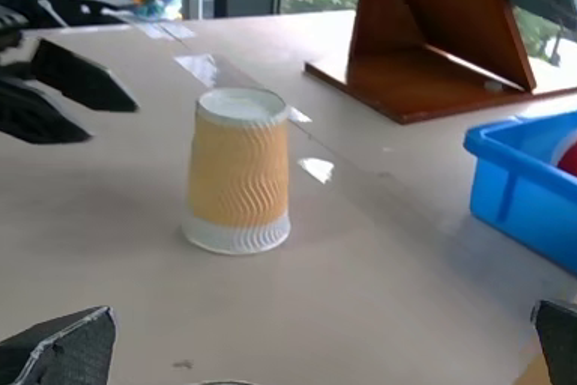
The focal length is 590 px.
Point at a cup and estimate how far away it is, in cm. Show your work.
Position in the image: (239, 148)
Opposite edges: (236, 87), (236, 253)
Size in pixels = 253 - 87 = 166 px
Physical size: about 10.0 cm
Depth = focal length * physical size / size in pixels = 590 * 10.0 / 166 = 35.5 cm
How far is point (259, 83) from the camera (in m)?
0.62
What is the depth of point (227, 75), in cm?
63.1
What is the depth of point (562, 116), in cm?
44.6
